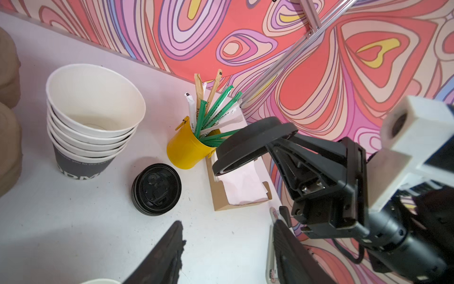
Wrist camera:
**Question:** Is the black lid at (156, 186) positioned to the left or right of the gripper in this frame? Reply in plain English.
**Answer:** Horizontally, the black lid at (156, 186) is offset from the gripper to the left.

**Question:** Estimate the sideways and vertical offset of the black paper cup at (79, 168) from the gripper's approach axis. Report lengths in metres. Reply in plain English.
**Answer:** To line the gripper up with the black paper cup at (79, 168) in its own frame, it should move 0.207 m left and 0.045 m down.

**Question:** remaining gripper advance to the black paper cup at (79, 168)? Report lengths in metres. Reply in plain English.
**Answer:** Ignoring sideways offset, the black paper cup at (79, 168) is ahead of the fingertips along the gripper's pointing direction by 0.119 m.

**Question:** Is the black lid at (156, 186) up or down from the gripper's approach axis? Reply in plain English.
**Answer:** For pointing at the black lid at (156, 186), the required vertical shift in the gripper's frame is down.

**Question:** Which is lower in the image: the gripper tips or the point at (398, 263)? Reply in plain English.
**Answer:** In the image, the point at (398, 263) appears lower than the gripper tips.

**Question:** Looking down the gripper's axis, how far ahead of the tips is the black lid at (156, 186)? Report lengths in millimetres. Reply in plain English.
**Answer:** The remaining forward travel before the fingers are even with the black lid at (156, 186) is 184 mm.

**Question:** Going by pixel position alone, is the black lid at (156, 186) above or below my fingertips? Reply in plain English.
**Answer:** The black lid at (156, 186) appears above the fingertips in the image.

